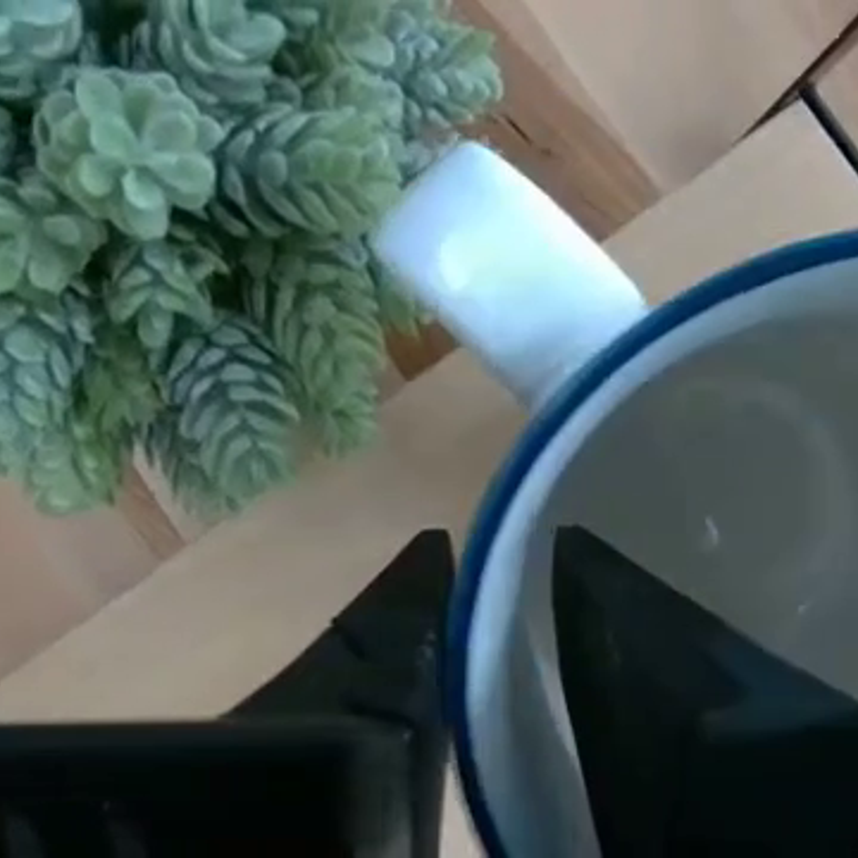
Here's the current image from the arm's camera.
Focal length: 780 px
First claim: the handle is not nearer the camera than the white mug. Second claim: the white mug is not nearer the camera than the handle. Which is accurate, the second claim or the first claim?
The second claim
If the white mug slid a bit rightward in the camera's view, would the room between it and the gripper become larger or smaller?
Larger
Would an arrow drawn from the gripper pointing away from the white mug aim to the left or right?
Left
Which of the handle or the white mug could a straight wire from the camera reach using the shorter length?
The handle
